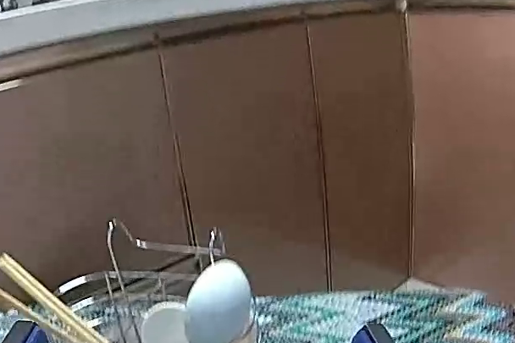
Operator: How much distance lies between the pale blue spoon at [219, 304] and the item at [167, 325], point to point? Answer in cm. A rough figure will do.
Robot: ~6 cm
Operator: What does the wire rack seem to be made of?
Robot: Shiny metal
Operator: As seen in the photo, which lies farther from the camera: the white counter at [103, 24] or the pale blue spoon at [219, 304]?
Robot: the white counter
Operator: Would the pale blue spoon at [219, 304] go between two walls 9 cm apart? (yes/no)
Robot: yes
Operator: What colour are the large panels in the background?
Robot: The large panels are brown.
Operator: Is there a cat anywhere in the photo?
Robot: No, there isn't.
